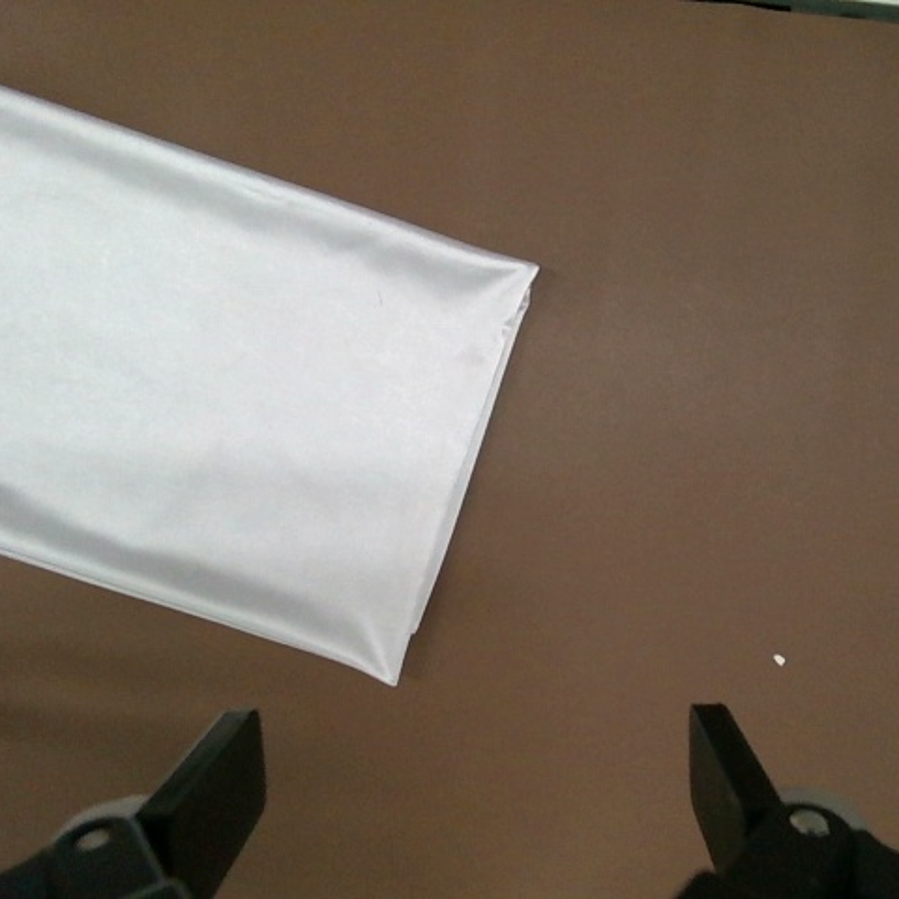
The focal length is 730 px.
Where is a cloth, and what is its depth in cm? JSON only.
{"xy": [186, 452], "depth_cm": 57.1}
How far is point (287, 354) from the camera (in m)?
0.572
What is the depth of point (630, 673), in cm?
59.4
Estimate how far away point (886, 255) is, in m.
0.586
